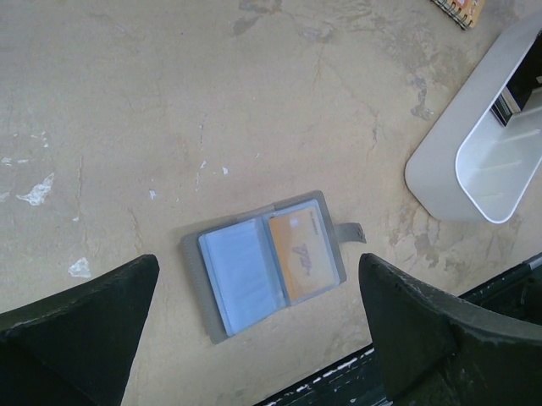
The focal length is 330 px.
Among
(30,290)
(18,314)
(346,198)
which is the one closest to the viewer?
(18,314)

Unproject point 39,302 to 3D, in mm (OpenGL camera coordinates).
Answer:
(-65, -27, -90)

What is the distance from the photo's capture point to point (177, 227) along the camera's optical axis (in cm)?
30.3

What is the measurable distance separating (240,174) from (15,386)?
10.64 inches

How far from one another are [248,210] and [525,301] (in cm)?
40.9

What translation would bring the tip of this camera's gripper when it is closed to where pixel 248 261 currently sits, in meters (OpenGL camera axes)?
(-0.017, -0.028, -0.162)

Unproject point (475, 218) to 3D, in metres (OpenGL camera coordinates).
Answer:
(0.217, -0.014, -0.355)

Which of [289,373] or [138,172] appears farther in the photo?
[289,373]

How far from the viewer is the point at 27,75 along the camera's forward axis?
0.866ft

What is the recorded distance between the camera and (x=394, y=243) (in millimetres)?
395

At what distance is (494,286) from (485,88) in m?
0.27

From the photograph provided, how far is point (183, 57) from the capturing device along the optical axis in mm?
311

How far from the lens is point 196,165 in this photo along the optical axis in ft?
1.02

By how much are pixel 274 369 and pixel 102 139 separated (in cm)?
27.3

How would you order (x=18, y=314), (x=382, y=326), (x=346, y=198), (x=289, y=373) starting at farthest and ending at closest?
(x=346, y=198), (x=289, y=373), (x=382, y=326), (x=18, y=314)

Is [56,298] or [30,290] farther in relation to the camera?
[30,290]

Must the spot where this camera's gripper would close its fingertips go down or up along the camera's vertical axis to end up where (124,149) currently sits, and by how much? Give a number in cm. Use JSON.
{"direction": "up", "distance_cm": 7.5}

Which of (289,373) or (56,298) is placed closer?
(56,298)

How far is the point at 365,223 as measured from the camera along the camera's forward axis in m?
0.38

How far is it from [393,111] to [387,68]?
0.05m

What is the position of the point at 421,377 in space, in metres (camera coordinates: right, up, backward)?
(0.039, -0.046, -0.088)

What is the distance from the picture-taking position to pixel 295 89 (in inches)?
13.95

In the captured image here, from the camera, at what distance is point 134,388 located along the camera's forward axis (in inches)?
11.17

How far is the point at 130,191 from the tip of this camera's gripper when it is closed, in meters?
0.19

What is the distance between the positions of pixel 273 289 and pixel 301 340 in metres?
0.07

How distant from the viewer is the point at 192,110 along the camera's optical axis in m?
0.31

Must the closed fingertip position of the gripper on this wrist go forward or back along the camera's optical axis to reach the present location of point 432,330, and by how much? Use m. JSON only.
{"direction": "back", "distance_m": 0.067}
